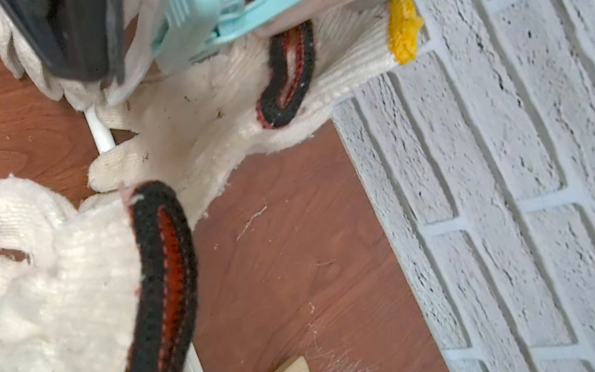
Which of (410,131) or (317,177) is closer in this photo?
(317,177)

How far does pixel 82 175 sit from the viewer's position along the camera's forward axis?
299 millimetres

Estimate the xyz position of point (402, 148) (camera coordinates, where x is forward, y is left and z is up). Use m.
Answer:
(0.550, -0.104, 0.038)

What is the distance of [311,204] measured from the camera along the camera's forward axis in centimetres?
47.6

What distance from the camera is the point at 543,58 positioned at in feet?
1.54

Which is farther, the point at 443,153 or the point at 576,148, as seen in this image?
the point at 443,153

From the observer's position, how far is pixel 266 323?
39.3 centimetres

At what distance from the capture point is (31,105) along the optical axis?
0.28 m

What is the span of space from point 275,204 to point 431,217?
20.1 cm

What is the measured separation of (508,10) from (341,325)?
29.7 centimetres

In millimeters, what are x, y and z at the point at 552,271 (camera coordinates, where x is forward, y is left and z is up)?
(526, -228, -77)

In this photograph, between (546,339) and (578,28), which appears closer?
(578,28)

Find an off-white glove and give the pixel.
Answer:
[45,345]

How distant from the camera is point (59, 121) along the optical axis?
29.6 cm

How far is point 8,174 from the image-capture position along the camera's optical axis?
260mm

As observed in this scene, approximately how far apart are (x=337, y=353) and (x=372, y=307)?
7.2cm

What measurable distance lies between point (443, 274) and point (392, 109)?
0.18 m

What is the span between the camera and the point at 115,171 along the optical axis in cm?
29.0
